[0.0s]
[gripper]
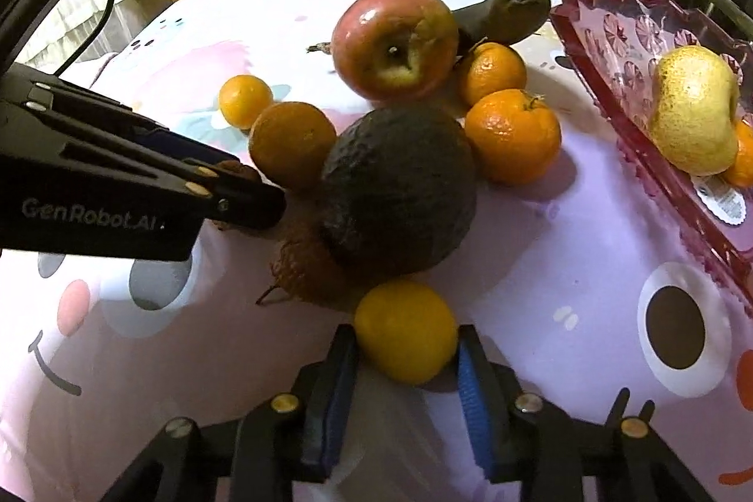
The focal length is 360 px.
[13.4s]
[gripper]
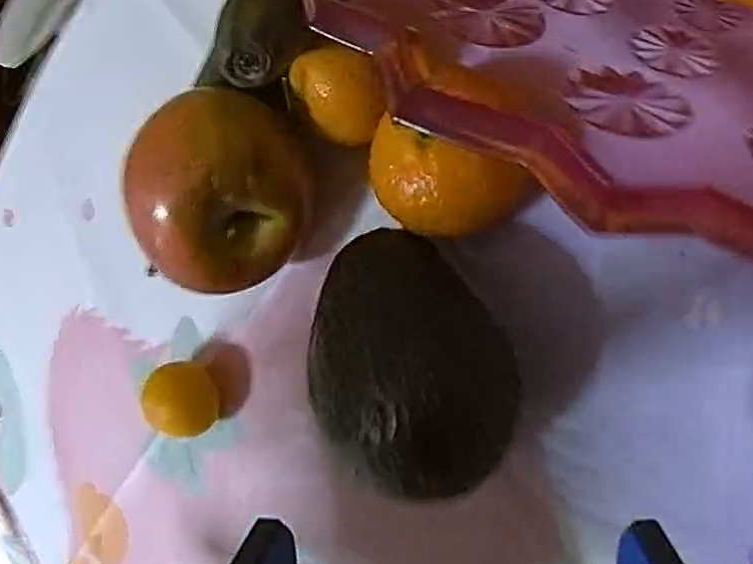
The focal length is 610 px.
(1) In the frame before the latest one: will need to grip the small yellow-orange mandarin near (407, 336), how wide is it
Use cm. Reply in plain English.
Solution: The small yellow-orange mandarin near (407, 336) is approximately 3.0 centimeters in width.
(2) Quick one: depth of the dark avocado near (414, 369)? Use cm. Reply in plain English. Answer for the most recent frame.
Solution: The dark avocado near (414, 369) lies at roughly 14.6 centimeters from the camera.
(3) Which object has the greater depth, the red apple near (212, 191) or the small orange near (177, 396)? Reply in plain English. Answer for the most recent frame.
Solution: Ranking the red apple near (212, 191) and the small orange near (177, 396) by depth, the farther comes out as the small orange.
